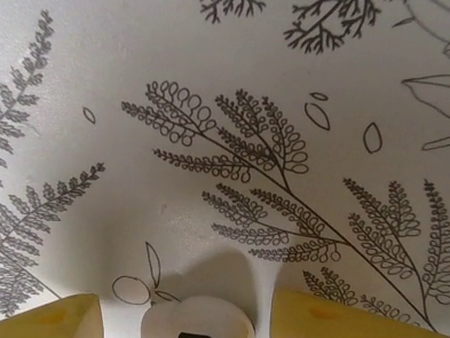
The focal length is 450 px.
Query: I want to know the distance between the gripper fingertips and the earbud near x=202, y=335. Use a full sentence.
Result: The gap from the gripper tips to the earbud near x=202, y=335 is around 0.9 cm.
